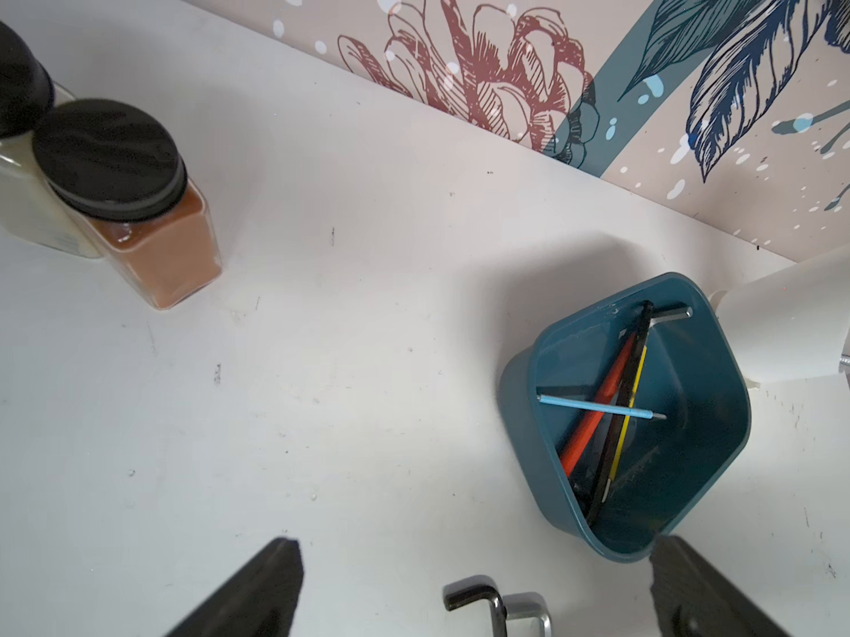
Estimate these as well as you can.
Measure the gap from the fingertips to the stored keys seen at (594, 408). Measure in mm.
~263 mm

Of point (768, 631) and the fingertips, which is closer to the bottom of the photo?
point (768, 631)

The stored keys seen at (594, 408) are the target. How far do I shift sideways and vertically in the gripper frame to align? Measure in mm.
right 102 mm; down 119 mm

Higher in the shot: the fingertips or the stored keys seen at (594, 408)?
the stored keys seen at (594, 408)

